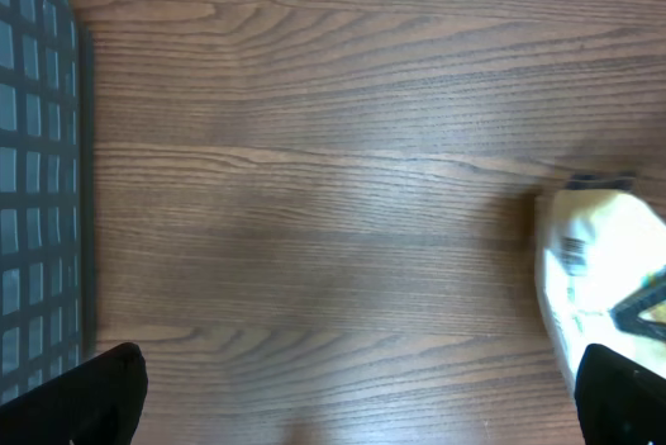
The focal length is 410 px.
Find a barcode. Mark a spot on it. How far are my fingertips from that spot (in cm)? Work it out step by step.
Where the fingertips would meet: pixel (349, 367), depth ≈ 9.5 cm
Barcode: pixel (572, 246), depth ≈ 27.7 cm
Forward = object depth - fingertip depth = 27.7 - 9.5 = 18.2 cm
Right of the fingertips ≈ 15.0 cm
Down from the fingertips ≈ -1.7 cm
Straight-line distance = √(forward² + right² + down²) = √(18.2² + 15.0² + (-1.7)²) = 23.6 cm
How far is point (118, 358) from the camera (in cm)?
8.7
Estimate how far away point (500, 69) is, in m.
0.361
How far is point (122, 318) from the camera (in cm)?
36.4
